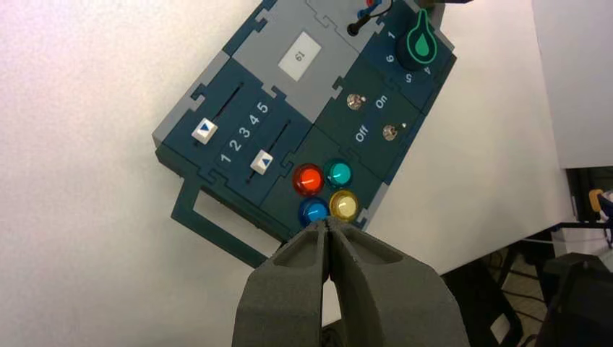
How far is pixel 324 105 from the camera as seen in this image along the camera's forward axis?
12.59 inches

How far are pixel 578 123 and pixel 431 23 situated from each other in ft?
1.36

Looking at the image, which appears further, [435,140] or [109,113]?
[435,140]

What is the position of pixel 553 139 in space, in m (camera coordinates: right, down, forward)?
(0.489, -0.073, 0.612)

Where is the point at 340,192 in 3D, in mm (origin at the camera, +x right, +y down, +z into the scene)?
(36, 17, 318)

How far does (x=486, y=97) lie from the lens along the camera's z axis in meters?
0.54

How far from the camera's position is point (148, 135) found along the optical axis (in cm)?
32.7

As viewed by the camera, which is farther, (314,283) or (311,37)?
(311,37)

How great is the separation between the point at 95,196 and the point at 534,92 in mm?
732

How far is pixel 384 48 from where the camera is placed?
0.35 metres

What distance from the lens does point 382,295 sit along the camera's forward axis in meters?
0.07

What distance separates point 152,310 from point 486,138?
55.3 centimetres

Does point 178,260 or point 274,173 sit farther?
point 178,260

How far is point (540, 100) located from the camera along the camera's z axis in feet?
1.98

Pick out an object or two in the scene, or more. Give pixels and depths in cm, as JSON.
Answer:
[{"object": "coloured buttons", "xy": [343, 205], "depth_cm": 31.2}]

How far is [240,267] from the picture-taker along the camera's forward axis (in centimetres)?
35.6

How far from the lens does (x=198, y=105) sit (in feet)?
0.89

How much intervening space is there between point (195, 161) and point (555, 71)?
26.87 inches
